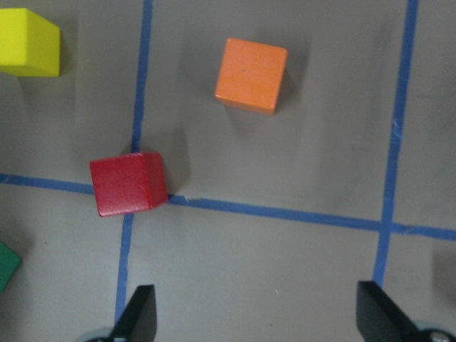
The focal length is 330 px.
(1) Which way would a fan aimed from the yellow block @ (x=29, y=37) at the red block @ (x=129, y=181) push the air, right or left as seen by the camera?
Solution: right
(2) Shove the yellow block @ (x=29, y=37) away from the red block @ (x=129, y=181): does it go left or right in this picture?
Solution: left
(3) If the photo is revealed on screen with an upward wipe, which of the red block @ (x=129, y=181) or the green block @ (x=10, y=260) shows up first?
Solution: the green block
